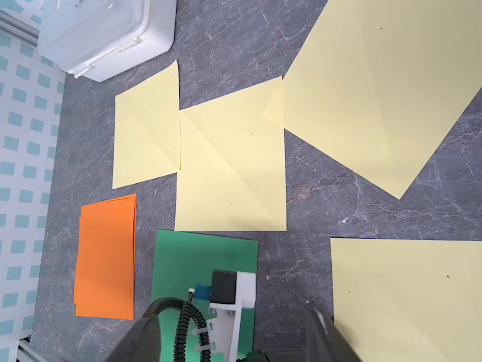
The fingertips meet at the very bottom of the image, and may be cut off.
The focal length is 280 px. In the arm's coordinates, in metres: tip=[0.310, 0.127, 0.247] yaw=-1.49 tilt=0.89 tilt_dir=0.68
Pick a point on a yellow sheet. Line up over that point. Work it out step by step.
Yellow sheet: pixel (230, 180)
Where the gripper would land: (362, 284)
Error right in the picture ≈ -0.161 m
Error up in the picture ≈ 0.122 m
Picture right, in the arm's axes = (cos(yaw), sin(yaw)) = (cos(-1.49), sin(-1.49)) = (0.081, -0.997)
Picture up, in the arm's axes = (-sin(yaw), cos(yaw)) = (0.997, 0.081)
Move = error right × picture right + error up × picture up = -0.161 × (0.081, -0.997) + 0.122 × (0.997, 0.081) = (0.109, 0.170) m
Goal = tip + move = (0.310, 0.127) + (0.109, 0.170) = (0.419, 0.297) m
Distance to move = √(0.109² + 0.170²) = 0.202 m
Lined up before moving (within 0.02 m)? 0.202 ≥ 0.02, so no
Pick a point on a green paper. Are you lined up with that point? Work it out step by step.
Green paper: pixel (188, 255)
Where the gripper would land: (362, 284)
Error right in the picture ≈ -0.240 m
Error up in the picture ≈ 0.024 m
Picture right, in the arm's axes = (cos(yaw), sin(yaw)) = (cos(-1.49), sin(-1.49)) = (0.081, -0.997)
Picture up, in the arm's axes = (-sin(yaw), cos(yaw)) = (0.997, 0.081)
Move = error right × picture right + error up × picture up = -0.240 × (0.081, -0.997) + 0.024 × (0.997, 0.081) = (0.004, 0.241) m
Goal = tip + move = (0.310, 0.127) + (0.004, 0.241) = (0.314, 0.368) m
Distance to move = √(0.004² + 0.241²) = 0.241 m
Lined up (within 0.02 m)? 0.241 ≥ 0.02, so no
